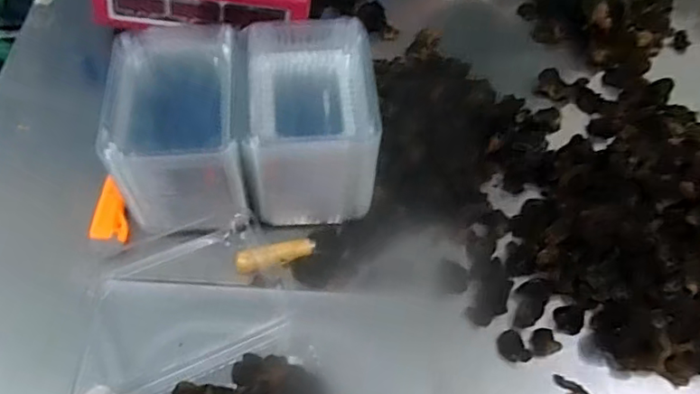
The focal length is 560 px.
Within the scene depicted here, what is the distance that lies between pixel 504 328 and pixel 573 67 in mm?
489

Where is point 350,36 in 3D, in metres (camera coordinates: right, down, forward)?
(0.000, -0.174, 0.621)

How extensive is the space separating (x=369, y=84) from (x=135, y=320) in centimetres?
31.9

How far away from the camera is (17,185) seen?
0.641 meters

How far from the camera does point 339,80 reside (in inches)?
24.25

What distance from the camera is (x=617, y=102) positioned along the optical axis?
0.844 m

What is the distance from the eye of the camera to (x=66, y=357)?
1.816ft

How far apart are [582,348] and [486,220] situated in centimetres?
17.7

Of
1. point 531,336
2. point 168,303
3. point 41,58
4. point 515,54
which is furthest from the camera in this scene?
point 515,54

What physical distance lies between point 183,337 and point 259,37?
33.3 cm

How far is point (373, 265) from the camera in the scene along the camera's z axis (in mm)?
647

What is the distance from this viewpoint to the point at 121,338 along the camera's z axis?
1.553 feet

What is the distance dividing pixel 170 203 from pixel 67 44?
13.32 inches

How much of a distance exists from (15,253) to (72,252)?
0.064 metres

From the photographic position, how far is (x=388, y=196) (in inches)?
26.81

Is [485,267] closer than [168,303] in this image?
No

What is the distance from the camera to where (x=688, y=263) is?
0.681 m

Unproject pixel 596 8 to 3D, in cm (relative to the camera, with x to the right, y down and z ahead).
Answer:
(38.3, -29.2, 91.2)

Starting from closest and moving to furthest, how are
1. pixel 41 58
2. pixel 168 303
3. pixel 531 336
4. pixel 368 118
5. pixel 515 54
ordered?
pixel 168 303
pixel 368 118
pixel 531 336
pixel 41 58
pixel 515 54

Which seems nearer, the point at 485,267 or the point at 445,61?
the point at 485,267

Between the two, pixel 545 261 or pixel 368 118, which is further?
pixel 545 261

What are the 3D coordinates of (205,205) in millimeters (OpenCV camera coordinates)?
(-160, 10, 611)

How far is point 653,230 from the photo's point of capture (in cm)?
67.4
